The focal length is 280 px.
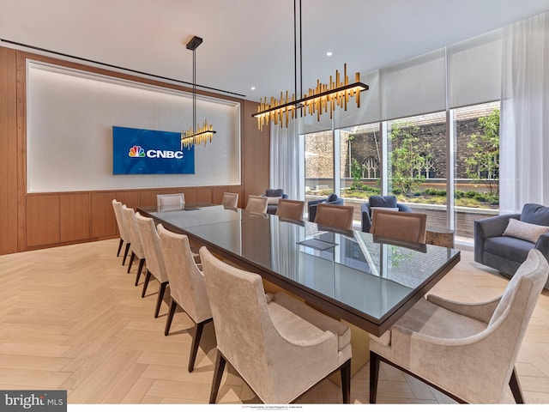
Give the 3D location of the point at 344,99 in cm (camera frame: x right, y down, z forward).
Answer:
(61, -92, 241)

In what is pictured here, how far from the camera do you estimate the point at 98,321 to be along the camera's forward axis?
232 cm

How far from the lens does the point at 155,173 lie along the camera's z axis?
5832mm

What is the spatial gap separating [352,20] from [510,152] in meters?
2.84

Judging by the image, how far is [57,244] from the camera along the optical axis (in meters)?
4.72

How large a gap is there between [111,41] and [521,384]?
18.4 feet

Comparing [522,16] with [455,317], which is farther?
[522,16]

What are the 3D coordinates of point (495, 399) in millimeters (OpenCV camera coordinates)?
(819, 717, 1029)

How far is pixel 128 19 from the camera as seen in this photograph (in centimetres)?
344

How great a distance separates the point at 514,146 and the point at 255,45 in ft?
13.0

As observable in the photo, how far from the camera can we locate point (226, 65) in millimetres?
4926

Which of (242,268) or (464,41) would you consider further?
(464,41)

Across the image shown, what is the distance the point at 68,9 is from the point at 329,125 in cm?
500

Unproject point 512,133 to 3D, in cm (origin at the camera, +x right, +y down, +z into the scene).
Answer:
(331, -101, 386)

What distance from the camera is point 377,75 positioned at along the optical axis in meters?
5.43

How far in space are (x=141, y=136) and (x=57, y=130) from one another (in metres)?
1.34

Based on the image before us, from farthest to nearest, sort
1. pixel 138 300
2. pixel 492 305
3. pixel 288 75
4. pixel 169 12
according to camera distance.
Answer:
pixel 288 75 > pixel 169 12 > pixel 138 300 > pixel 492 305

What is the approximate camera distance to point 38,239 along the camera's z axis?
4.55 meters

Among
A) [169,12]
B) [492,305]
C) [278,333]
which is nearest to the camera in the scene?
[278,333]

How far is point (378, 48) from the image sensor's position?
4.35 meters

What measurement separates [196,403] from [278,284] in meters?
0.77

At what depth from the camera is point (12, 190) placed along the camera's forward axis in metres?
4.29

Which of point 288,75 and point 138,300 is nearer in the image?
point 138,300
